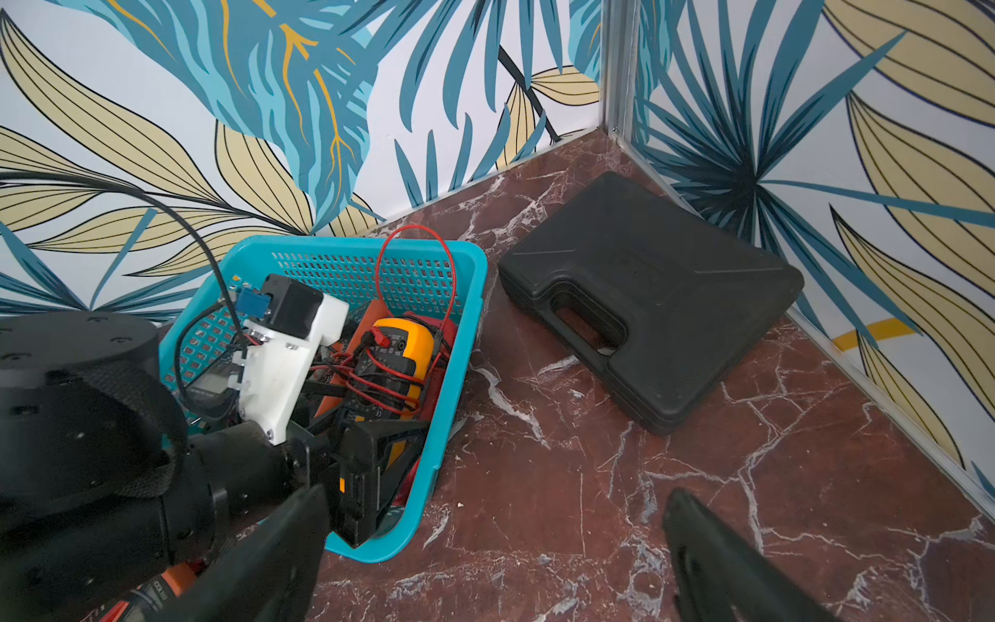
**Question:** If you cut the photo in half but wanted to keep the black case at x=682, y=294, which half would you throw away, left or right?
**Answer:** left

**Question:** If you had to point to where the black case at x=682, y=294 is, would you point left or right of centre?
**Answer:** right

